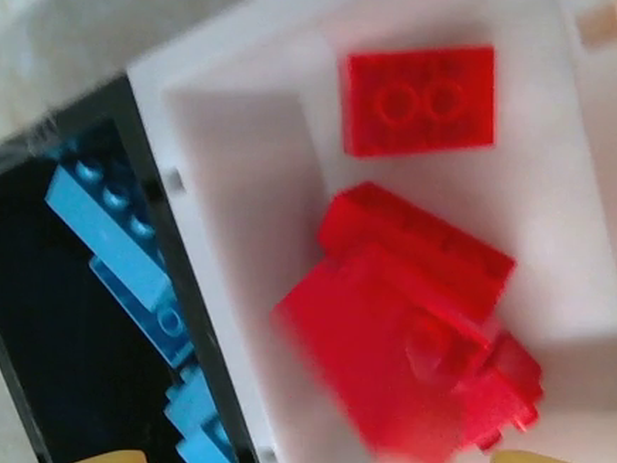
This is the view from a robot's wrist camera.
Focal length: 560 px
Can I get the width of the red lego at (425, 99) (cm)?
Best guess: 3.1 cm.
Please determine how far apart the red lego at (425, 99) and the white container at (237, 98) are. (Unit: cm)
About 6.0 cm apart.
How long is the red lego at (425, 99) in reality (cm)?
Roughly 4.9 cm at its longest.
